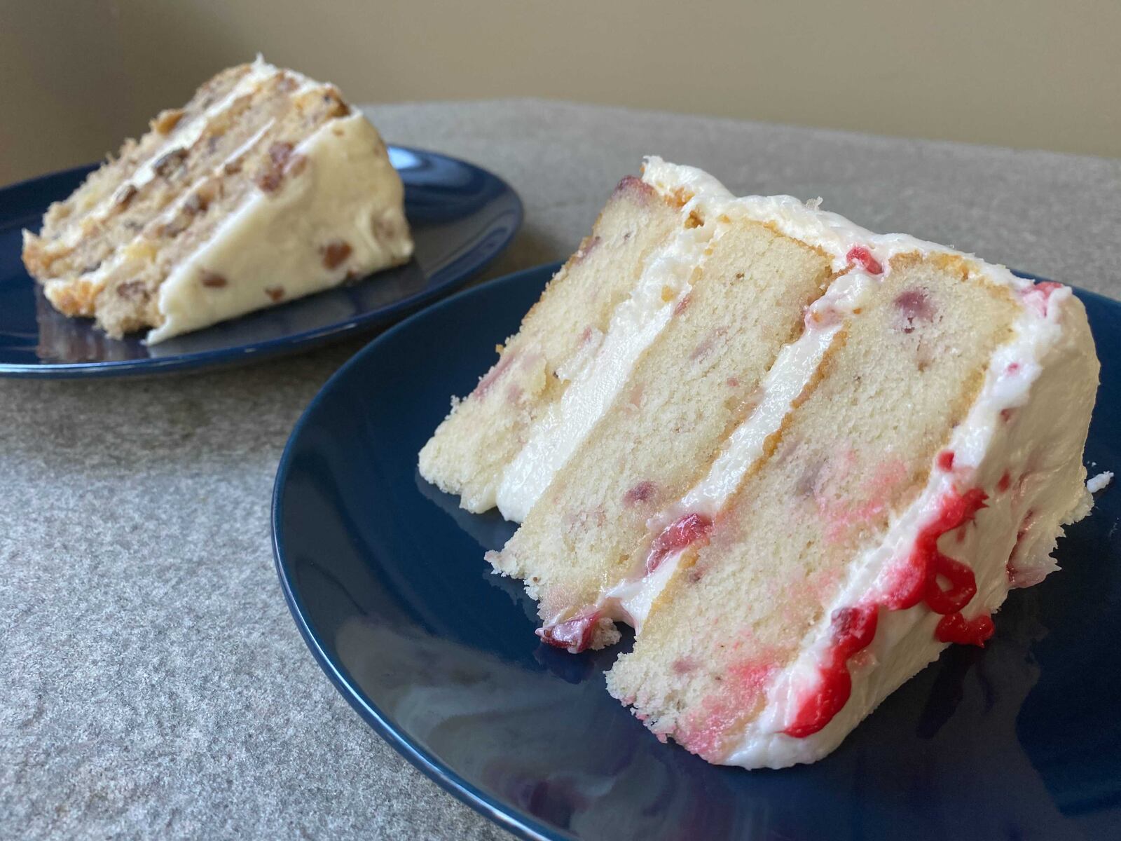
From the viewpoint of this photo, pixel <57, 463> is 33.4 cm away.
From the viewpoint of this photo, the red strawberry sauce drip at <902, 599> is 24.1 cm away.
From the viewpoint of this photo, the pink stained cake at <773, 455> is 26.8 cm away.
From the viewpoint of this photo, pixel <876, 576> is 24.5 cm away.
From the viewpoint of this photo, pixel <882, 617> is 24.3 cm away.
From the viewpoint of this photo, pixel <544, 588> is 28.0 cm away.
